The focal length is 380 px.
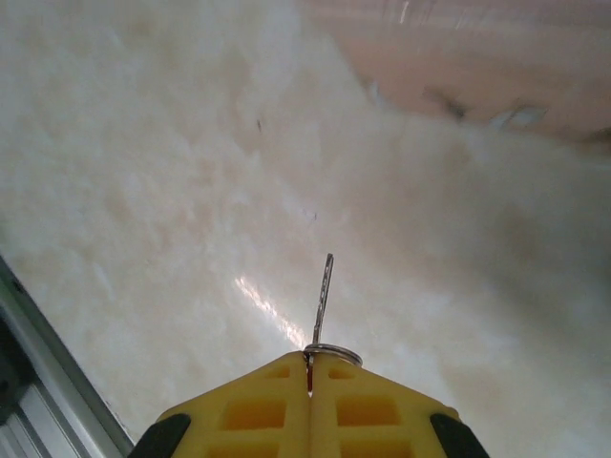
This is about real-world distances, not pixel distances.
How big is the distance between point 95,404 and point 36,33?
26.2 centimetres

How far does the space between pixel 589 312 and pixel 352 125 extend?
0.409ft

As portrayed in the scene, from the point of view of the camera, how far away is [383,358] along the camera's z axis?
0.561 feet

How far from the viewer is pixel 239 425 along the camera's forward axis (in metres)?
0.072

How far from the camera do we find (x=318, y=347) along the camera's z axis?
0.303ft

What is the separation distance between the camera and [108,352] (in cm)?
23.2

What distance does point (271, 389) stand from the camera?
0.238 feet

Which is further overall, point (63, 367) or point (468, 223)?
point (63, 367)

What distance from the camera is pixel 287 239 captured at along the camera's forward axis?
19.0 centimetres

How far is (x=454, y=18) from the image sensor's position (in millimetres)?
161

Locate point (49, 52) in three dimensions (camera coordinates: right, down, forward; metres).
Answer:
(-0.181, -0.127, 0.261)

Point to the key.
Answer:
(323, 296)

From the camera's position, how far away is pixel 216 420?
6.3 cm

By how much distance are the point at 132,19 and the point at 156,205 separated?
4.74 inches

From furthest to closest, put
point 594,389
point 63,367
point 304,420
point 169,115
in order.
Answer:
point 63,367 → point 169,115 → point 594,389 → point 304,420

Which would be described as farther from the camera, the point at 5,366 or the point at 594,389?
the point at 5,366

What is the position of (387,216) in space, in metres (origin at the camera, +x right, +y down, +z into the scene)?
(0.037, -0.008, 0.172)
